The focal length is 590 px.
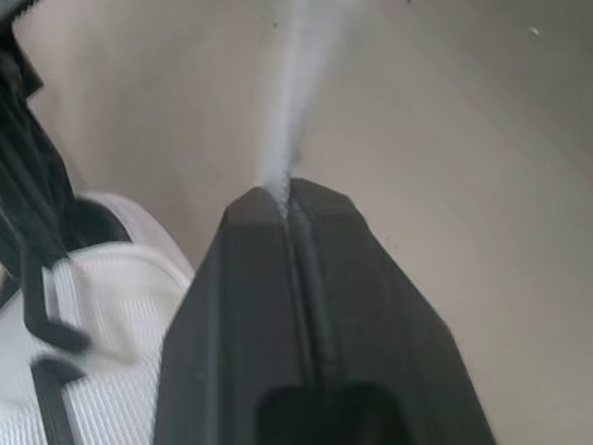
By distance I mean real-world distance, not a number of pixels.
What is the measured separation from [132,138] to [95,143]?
0.022 meters

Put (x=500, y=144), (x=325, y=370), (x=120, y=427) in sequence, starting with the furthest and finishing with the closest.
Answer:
(x=500, y=144), (x=120, y=427), (x=325, y=370)

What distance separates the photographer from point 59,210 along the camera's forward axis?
0.172 metres

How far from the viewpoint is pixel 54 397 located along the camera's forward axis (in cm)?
10.3

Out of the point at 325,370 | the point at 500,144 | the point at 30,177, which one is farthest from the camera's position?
the point at 30,177

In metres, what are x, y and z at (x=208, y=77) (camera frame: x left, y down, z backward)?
(0.029, -0.048, -0.190)

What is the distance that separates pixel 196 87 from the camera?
192 mm

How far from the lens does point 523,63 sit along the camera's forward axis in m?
0.131

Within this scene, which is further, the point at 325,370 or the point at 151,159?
the point at 151,159

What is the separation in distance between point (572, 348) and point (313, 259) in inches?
2.66

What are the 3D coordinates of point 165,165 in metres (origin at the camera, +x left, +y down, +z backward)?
(0.043, -0.019, -0.191)

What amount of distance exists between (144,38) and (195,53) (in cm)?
3.3

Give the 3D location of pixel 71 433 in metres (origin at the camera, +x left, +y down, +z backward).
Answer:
(0.038, 0.036, -0.099)

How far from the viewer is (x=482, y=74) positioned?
0.446ft

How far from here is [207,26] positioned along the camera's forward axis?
19.7cm

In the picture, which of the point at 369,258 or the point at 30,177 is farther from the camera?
the point at 30,177

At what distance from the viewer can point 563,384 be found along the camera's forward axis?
11.4cm

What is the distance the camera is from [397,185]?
5.57 inches

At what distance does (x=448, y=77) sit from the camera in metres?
0.140

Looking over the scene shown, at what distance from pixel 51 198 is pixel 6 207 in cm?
1.3

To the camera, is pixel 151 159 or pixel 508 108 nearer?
pixel 508 108
